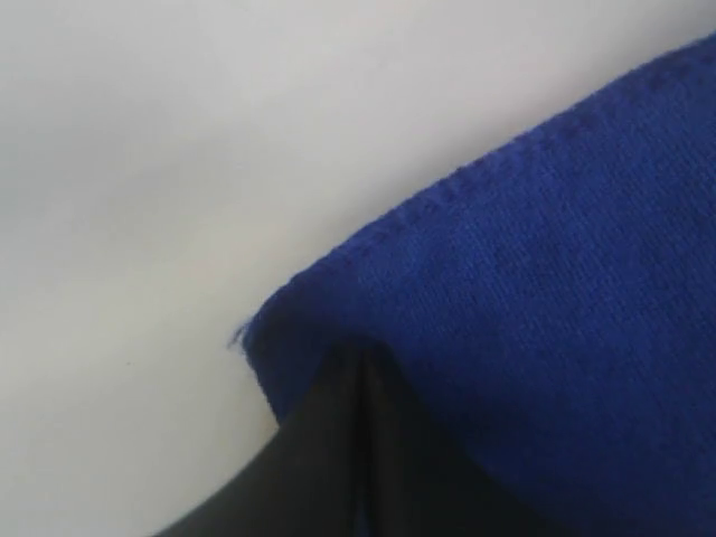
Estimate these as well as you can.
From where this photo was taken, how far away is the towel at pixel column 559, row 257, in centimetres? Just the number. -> 11
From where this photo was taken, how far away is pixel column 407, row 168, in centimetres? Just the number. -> 13
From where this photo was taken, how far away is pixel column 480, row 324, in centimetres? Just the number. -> 12
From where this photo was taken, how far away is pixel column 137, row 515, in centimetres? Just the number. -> 15
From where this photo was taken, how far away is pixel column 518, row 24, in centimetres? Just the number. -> 12
